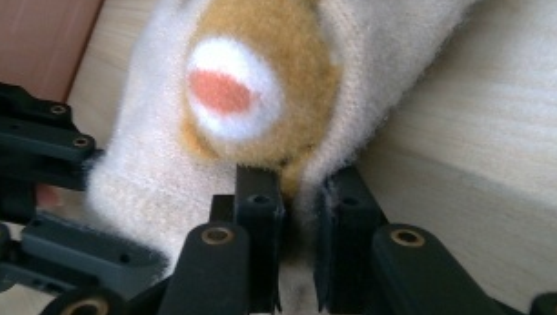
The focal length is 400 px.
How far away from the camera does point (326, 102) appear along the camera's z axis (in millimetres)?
81

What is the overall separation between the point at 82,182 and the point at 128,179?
4.4 centimetres

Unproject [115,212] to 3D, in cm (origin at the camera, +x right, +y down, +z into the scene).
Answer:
(-5.0, 1.7, 11.7)

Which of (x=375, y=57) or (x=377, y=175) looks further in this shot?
(x=377, y=175)

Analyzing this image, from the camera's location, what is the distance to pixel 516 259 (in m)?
0.088

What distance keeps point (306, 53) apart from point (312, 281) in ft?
0.161

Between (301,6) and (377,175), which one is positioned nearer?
(301,6)

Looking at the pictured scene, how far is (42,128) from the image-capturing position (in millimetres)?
140

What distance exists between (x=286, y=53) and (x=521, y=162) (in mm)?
58

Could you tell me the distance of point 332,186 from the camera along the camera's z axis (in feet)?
0.268

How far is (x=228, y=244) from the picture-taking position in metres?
0.064

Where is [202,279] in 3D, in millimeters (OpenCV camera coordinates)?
(-11, 17, 56)

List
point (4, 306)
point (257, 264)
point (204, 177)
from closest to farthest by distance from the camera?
point (257, 264) → point (204, 177) → point (4, 306)

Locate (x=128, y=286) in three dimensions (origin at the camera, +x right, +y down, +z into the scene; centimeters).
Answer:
(-3.5, 3.0, 9.1)

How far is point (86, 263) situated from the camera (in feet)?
0.341

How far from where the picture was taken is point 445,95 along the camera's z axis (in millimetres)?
103

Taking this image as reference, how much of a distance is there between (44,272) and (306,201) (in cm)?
7.6

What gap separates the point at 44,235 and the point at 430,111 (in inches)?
4.26

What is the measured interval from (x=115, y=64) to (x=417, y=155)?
169mm

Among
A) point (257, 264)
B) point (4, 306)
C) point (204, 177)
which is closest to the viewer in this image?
point (257, 264)

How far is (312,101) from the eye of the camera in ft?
0.262

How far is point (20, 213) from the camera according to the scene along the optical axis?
0.159 m

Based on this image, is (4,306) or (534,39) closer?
(534,39)
